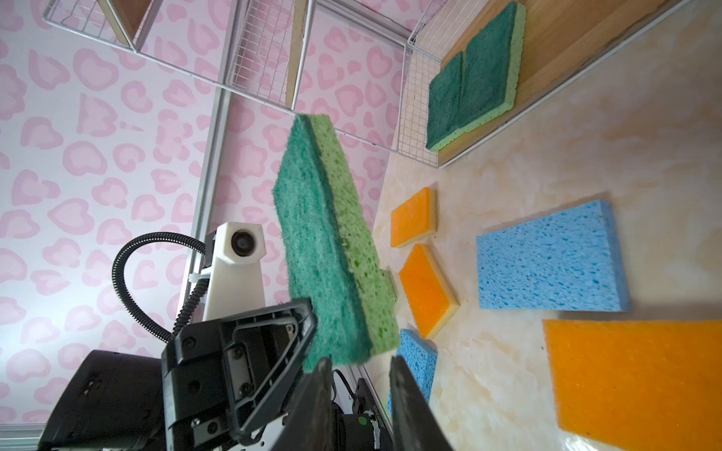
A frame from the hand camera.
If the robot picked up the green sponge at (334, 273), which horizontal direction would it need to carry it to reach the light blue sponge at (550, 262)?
right
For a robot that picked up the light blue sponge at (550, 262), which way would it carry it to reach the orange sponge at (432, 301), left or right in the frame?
left
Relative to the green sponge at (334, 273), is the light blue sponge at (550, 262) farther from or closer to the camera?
farther
